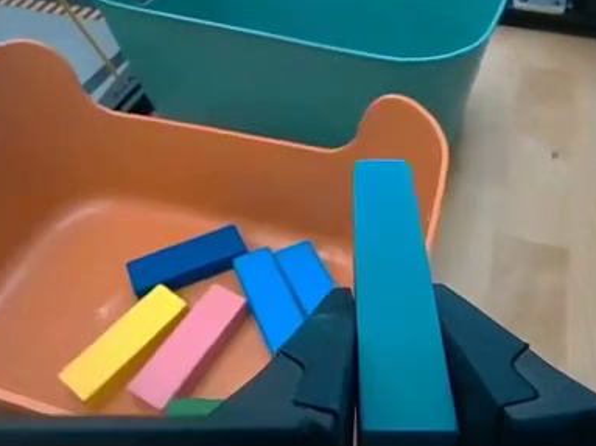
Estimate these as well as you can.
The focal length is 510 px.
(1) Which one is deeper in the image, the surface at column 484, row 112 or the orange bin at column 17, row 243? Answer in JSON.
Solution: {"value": "surface at column 484, row 112"}
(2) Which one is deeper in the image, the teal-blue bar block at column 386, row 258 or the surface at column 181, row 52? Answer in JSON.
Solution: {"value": "surface at column 181, row 52"}
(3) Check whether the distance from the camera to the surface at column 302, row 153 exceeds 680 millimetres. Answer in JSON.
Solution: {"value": false}
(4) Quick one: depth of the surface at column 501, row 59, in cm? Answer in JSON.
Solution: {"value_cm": 46.3}
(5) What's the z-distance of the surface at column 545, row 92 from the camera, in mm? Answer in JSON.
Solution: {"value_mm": 427}
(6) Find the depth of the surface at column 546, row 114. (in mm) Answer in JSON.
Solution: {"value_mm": 408}
